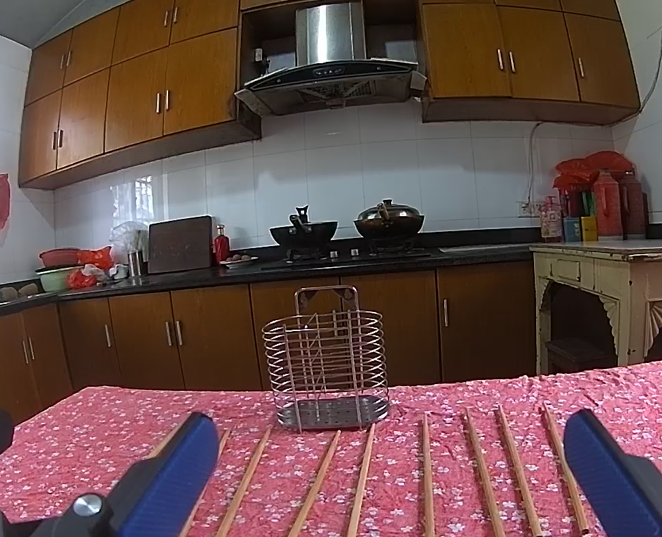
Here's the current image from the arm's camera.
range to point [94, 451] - 43.2 cm
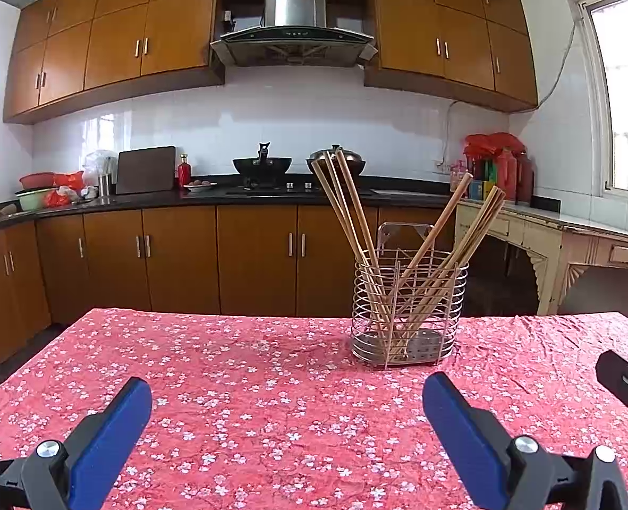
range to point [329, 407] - 29.9 cm
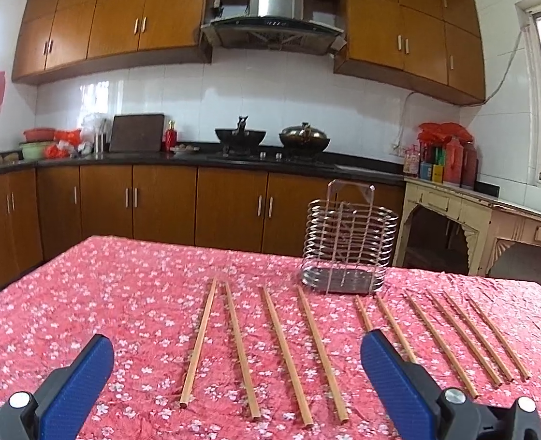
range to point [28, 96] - 173.0 cm
